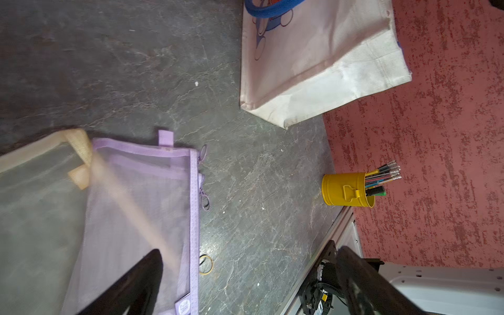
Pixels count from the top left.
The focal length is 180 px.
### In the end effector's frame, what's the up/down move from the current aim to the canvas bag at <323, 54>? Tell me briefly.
Should be 95 mm up.

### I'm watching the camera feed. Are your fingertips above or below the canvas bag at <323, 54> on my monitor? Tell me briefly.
In the camera image, the fingertips are below the canvas bag at <323, 54>.

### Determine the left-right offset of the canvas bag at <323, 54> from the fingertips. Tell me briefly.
Probably 99 mm to the right.

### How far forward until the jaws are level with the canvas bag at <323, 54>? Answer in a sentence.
The canvas bag at <323, 54> is 211 mm ahead.

